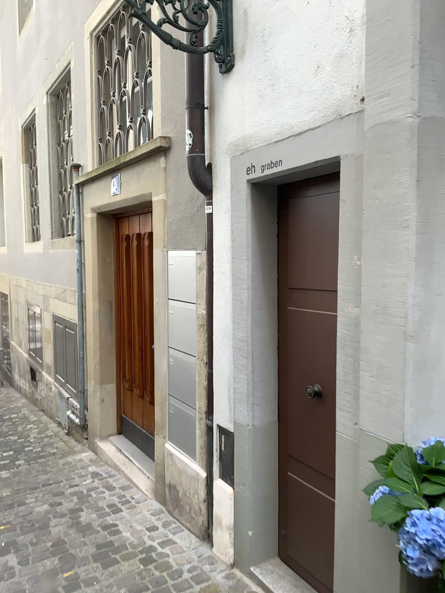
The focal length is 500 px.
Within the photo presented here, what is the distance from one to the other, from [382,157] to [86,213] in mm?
3480

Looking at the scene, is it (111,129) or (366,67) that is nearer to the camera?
(366,67)

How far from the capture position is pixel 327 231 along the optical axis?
2.13 meters

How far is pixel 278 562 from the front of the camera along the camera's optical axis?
2.52 meters

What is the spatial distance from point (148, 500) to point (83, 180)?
9.58ft

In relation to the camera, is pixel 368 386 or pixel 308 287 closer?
pixel 368 386

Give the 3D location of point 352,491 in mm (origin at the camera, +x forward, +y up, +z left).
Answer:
(1816, -719, -471)

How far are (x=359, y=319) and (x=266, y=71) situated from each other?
117cm

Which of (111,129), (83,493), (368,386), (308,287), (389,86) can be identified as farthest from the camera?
(111,129)

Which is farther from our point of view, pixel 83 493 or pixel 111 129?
pixel 111 129

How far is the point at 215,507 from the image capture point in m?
2.74

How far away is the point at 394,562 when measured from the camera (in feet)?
5.44

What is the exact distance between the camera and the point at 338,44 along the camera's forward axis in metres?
1.78

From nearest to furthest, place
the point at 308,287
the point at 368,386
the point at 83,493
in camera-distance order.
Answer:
the point at 368,386 < the point at 308,287 < the point at 83,493

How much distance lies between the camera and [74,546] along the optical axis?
295cm

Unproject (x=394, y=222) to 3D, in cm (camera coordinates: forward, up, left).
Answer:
(160, 23, -55)

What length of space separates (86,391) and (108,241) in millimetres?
1501

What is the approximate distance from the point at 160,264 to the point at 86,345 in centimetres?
186

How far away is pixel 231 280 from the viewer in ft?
8.11

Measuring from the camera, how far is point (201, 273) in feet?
9.18

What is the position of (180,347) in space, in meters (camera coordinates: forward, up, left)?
(3.14, -0.33, 0.27)

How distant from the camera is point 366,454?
175 cm

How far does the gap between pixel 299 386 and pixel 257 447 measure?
0.39 metres
